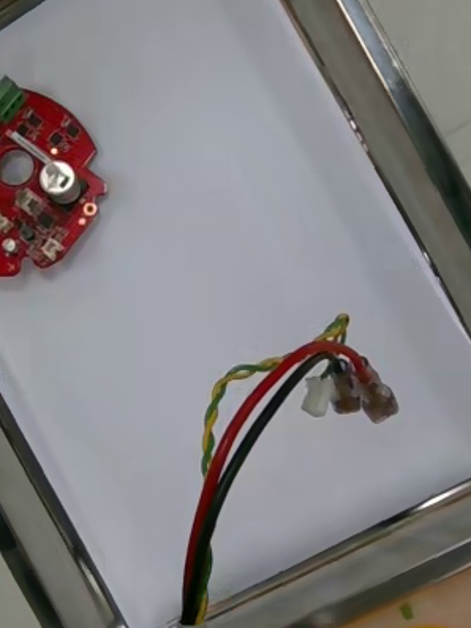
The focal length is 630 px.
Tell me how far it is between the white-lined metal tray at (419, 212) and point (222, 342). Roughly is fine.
About 0.11 m.

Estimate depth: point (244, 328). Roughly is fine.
About 0.30 m.

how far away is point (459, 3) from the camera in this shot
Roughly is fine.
About 0.30 m.

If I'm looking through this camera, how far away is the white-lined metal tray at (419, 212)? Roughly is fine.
About 0.29 m.

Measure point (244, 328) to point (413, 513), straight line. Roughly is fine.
About 0.12 m.

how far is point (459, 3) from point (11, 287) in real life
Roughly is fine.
About 0.25 m.

